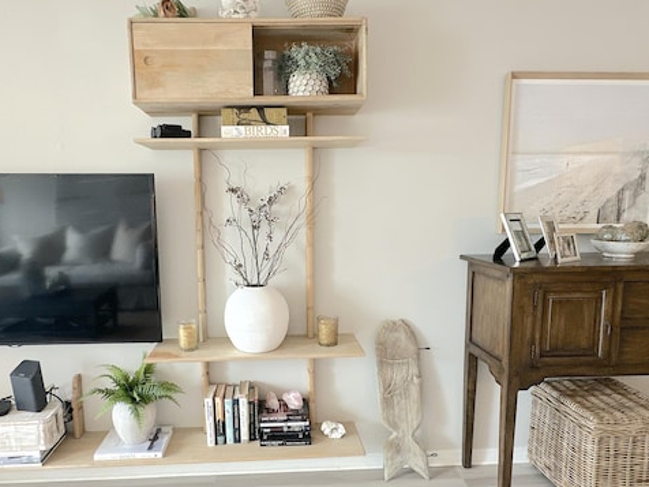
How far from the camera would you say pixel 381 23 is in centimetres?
209

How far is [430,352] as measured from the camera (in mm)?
2245

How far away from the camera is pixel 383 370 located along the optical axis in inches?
85.2

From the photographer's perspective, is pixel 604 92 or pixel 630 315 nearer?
pixel 630 315

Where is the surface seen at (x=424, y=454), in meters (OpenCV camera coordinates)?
(0.46, 0.99, 2.16)

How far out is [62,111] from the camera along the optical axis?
76.8 inches

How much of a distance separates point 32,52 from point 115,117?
44cm

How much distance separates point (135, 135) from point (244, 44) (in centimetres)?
66

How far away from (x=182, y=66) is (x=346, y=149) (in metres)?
0.79

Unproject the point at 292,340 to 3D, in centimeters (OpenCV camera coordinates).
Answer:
(-15, 44, 207)

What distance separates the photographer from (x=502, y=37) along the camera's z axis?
2.16 m

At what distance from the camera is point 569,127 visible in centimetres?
220

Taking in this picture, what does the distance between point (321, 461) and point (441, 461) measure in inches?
23.2

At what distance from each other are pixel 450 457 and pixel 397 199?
50.7 inches

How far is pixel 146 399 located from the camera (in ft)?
6.26

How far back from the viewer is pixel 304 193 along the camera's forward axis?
2105 mm

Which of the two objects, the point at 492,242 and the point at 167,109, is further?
the point at 492,242

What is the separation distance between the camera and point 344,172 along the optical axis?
2126 millimetres

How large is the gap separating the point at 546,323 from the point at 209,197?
148 centimetres

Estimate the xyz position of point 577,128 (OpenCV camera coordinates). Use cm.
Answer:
(114, -52, 221)
